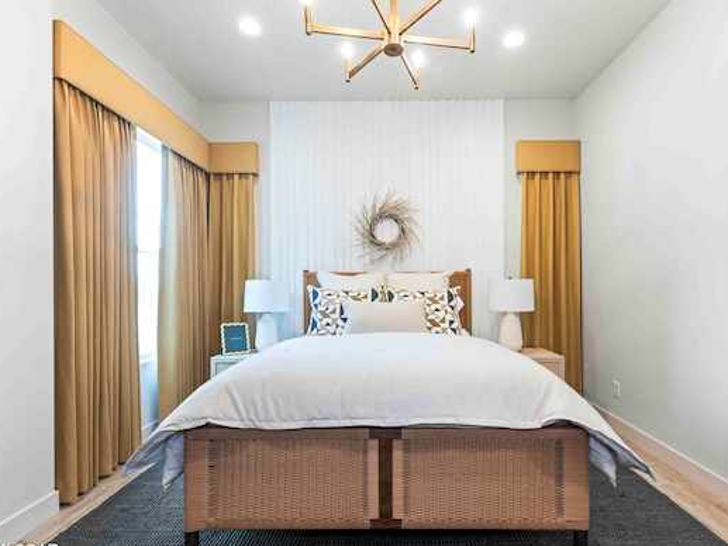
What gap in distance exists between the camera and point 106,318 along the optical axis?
8.63ft

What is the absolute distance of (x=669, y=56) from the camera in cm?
259

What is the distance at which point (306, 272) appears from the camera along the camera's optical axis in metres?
3.91

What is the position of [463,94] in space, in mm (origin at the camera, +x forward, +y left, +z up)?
(3815, -864, 1528)

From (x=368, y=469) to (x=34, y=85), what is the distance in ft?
7.42

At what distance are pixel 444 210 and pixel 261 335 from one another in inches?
74.1

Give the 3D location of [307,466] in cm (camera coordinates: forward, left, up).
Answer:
(168, 21, -72)

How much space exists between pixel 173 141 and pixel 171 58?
0.57 metres

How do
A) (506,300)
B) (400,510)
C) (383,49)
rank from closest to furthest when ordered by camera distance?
(400,510), (383,49), (506,300)

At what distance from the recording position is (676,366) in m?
2.54

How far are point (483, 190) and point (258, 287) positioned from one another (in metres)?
2.10

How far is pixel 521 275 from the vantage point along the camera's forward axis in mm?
3872

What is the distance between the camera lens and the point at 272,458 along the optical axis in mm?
1681

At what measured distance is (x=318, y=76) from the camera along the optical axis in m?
3.51

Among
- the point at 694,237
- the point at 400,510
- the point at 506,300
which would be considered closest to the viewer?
the point at 400,510

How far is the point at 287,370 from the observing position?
176 centimetres

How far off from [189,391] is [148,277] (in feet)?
3.19

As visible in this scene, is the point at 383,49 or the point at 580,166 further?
the point at 580,166

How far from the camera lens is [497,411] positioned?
1.64 m

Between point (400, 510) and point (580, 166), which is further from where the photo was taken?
point (580, 166)

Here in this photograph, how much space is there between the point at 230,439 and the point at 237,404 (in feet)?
0.42

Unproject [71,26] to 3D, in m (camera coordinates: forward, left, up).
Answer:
(2.49, 1.56, 1.32)

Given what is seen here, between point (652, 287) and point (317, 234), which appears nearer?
point (652, 287)
